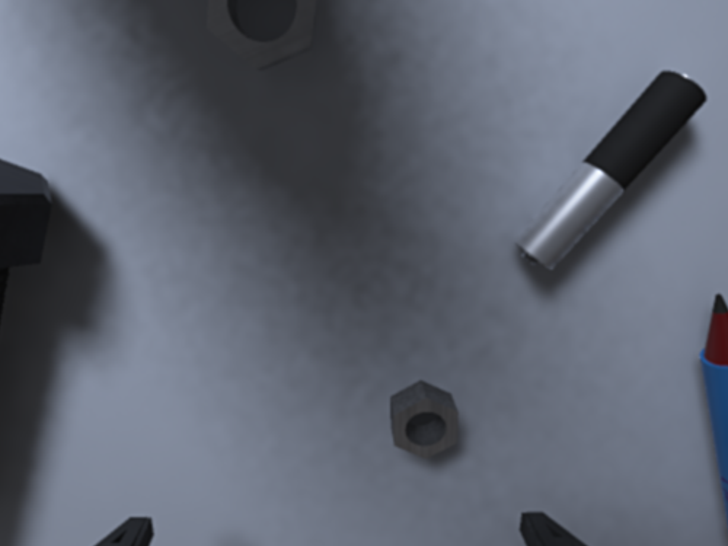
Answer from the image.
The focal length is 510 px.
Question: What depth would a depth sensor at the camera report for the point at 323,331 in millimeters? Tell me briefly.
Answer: About 128 millimeters.

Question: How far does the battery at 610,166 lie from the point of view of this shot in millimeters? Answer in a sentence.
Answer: I'd say 108 millimeters.

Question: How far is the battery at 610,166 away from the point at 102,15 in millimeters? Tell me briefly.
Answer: About 106 millimeters apart.

